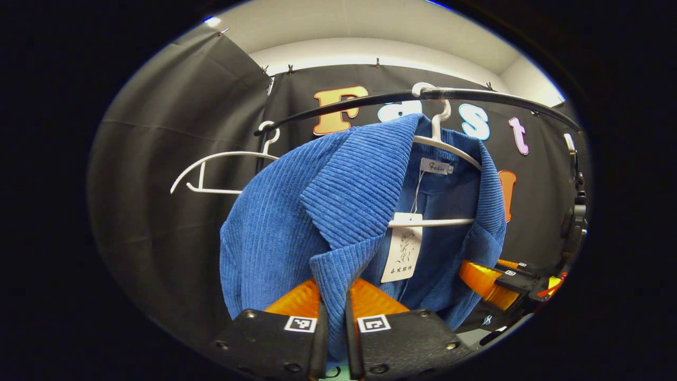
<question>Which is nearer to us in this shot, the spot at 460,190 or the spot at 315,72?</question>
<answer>The spot at 460,190 is nearer the lens.</answer>
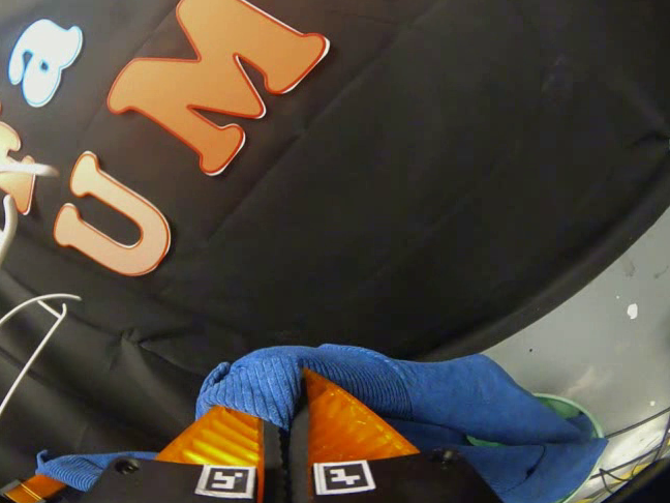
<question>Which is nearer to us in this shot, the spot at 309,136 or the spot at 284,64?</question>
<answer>The spot at 284,64 is nearer the lens.</answer>
